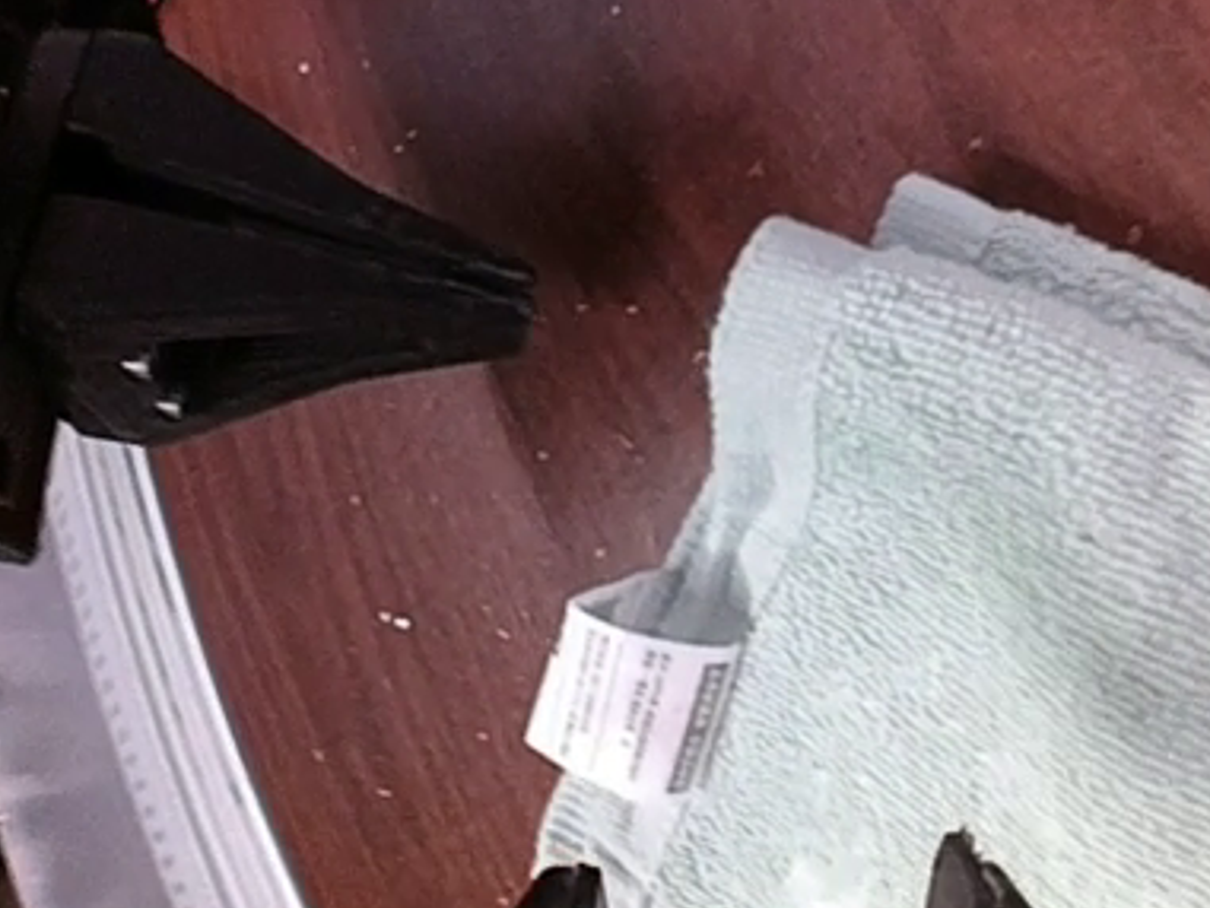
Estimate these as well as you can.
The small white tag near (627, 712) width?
25 millimetres
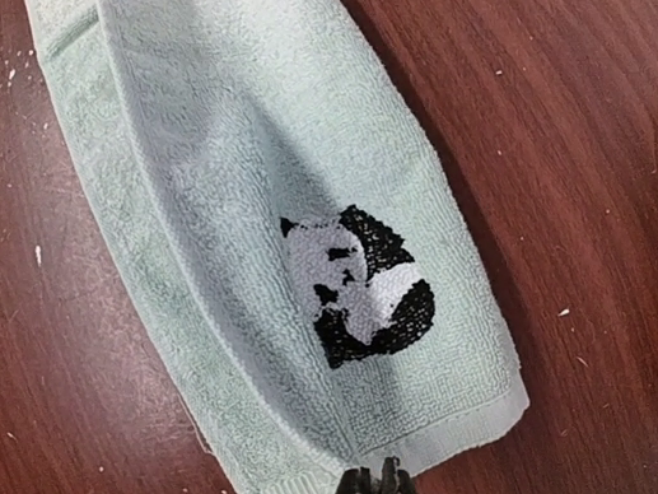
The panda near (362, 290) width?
40 millimetres
